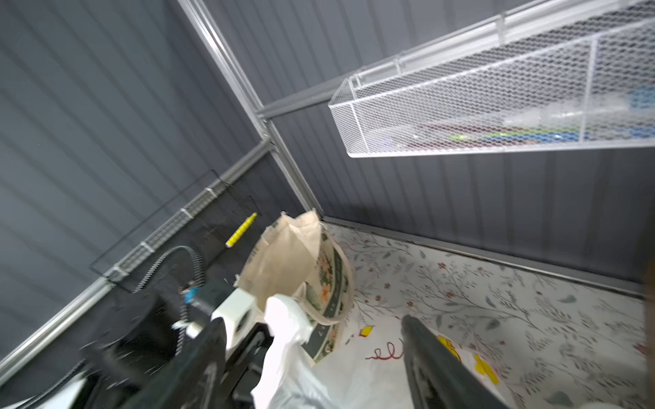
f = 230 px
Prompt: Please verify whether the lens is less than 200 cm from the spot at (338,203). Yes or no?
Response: yes

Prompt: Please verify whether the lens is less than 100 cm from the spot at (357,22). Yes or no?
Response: yes

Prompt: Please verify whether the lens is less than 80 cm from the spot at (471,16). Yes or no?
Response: yes

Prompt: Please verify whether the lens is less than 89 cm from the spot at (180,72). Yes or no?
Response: yes

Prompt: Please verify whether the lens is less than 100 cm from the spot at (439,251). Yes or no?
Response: yes

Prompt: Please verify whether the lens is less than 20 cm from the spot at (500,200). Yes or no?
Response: no

